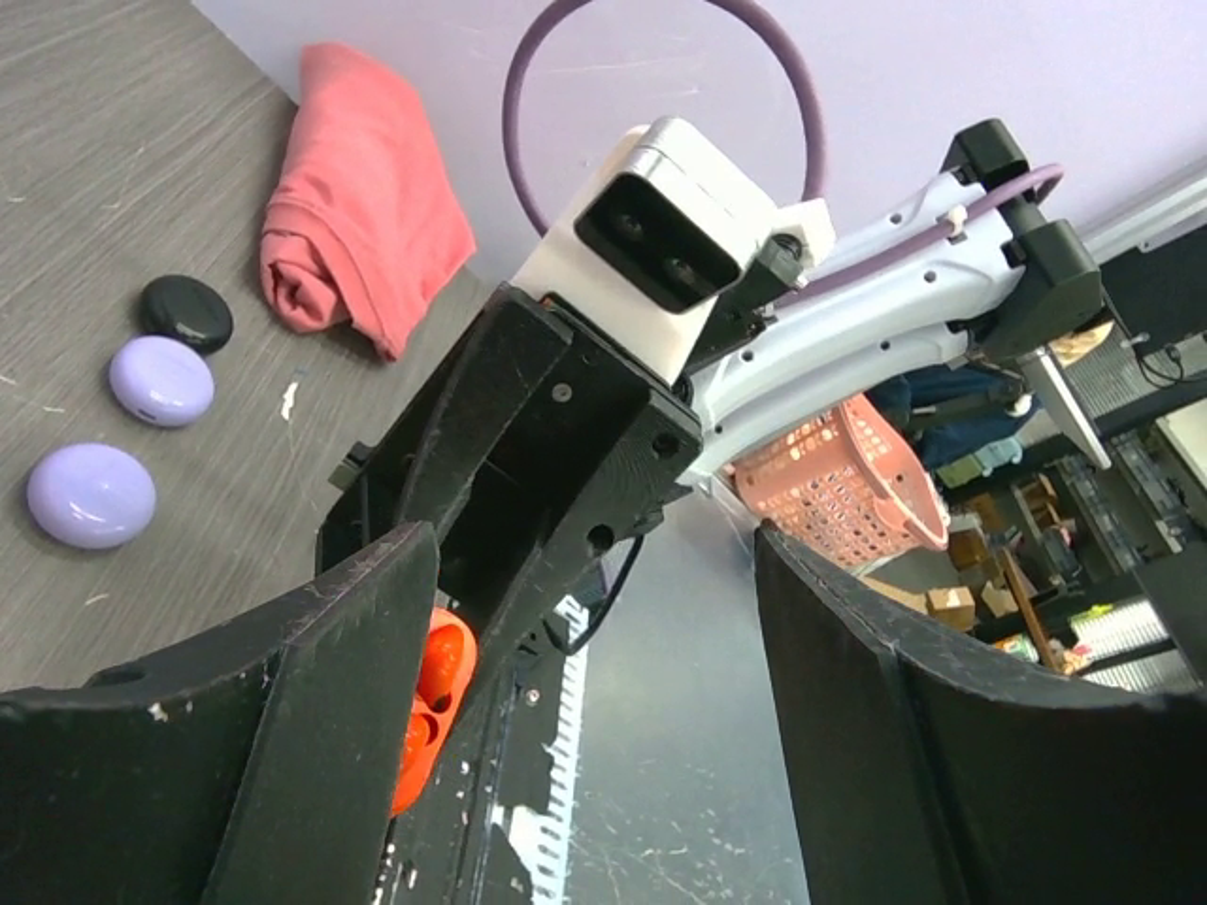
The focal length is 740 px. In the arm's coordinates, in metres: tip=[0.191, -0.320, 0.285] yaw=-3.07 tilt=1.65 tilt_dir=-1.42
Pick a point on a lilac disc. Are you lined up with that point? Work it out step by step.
Lilac disc: pixel (89, 494)
Spot straight below the gripper: (446, 626)
Error right in the image ≈ -0.065 m
Error up in the image ≈ 0.122 m
Image right, in the arm's axes = (cos(yaw), sin(yaw)) = (cos(-3.07), sin(-3.07)) = (-0.997, -0.072)
Image up, in the arm's axes = (-sin(yaw), cos(yaw)) = (0.072, -0.997)
Move = error right × image right + error up × image up = -0.065 × (-0.997, -0.072) + 0.122 × (0.072, -0.997) = (0.074, -0.117) m
Target = tip + move = (0.191, -0.320) + (0.074, -0.117) = (0.265, -0.437) m
Distance to move = √(0.074² + (-0.117)²) = 0.138 m
Lined up (within 0.02 m)? 0.138 ≥ 0.02, so no
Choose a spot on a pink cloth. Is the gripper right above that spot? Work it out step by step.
Pink cloth: pixel (366, 236)
Spot straight below the gripper: (446, 626)
Error right in the image ≈ -0.016 m
Error up in the image ≈ 0.384 m
Image right, in the arm's axes = (cos(yaw), sin(yaw)) = (cos(-3.07), sin(-3.07)) = (-0.997, -0.072)
Image up, in the arm's axes = (-sin(yaw), cos(yaw)) = (0.072, -0.997)
Move = error right × image right + error up × image up = -0.016 × (-0.997, -0.072) + 0.384 × (0.072, -0.997) = (0.044, -0.382) m
Target = tip + move = (0.191, -0.320) + (0.044, -0.382) = (0.235, -0.702) m
Distance to move = √(0.044² + (-0.382)²) = 0.385 m
Lined up (within 0.02 m)? 0.385 ≥ 0.02, so no
